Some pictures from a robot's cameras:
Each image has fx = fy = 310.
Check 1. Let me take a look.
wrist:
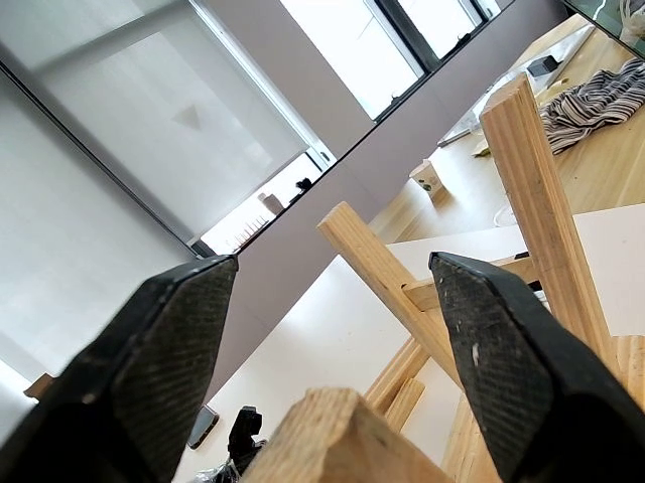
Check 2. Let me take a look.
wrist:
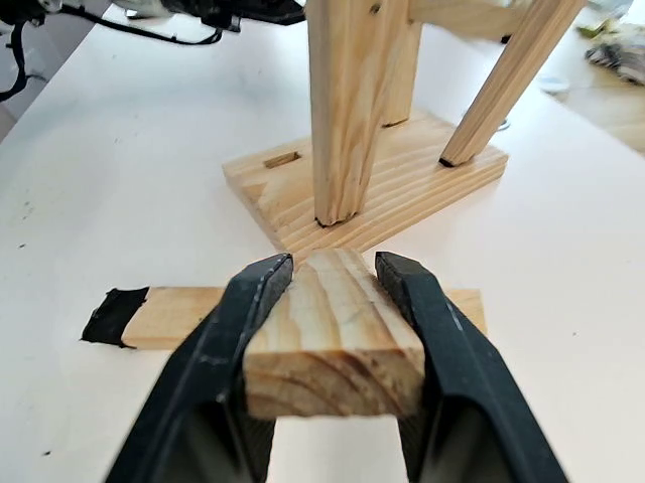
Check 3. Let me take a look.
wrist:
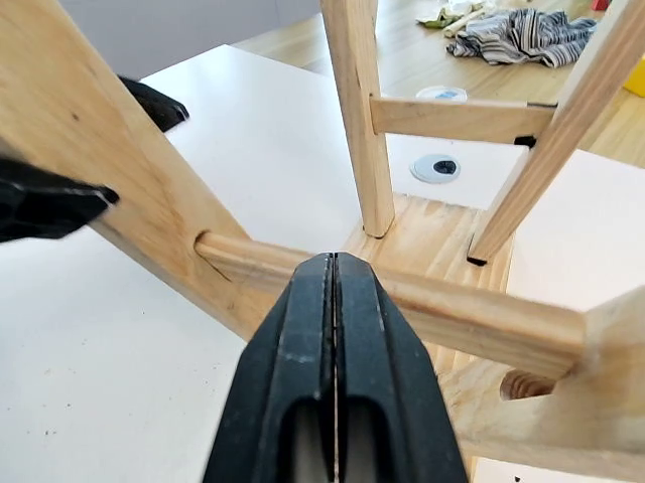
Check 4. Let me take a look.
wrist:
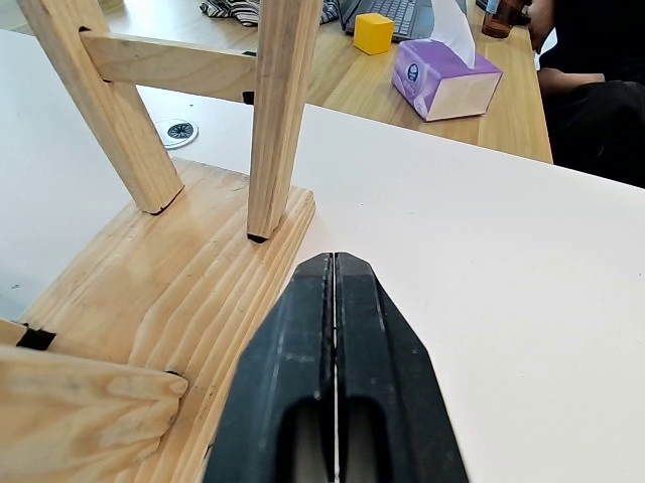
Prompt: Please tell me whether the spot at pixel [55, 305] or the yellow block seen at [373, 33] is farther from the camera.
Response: The yellow block seen at [373, 33].

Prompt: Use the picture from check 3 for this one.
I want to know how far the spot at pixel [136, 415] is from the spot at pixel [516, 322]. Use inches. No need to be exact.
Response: About 10 inches.

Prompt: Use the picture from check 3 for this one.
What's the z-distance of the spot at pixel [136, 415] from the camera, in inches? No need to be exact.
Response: About 9 inches.

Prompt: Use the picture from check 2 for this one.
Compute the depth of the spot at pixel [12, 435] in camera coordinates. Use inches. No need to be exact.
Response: About 6 inches.

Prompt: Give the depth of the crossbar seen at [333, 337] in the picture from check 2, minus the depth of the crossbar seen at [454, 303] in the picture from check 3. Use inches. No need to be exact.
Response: -1 inch.

